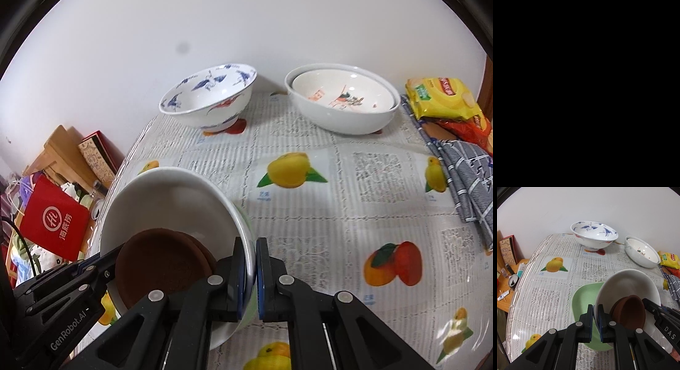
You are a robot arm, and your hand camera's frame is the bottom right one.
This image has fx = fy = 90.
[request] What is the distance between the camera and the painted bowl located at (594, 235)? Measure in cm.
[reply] 35.5 cm
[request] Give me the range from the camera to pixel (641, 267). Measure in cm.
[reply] 32.2 cm
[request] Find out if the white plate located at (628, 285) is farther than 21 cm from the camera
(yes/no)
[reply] no
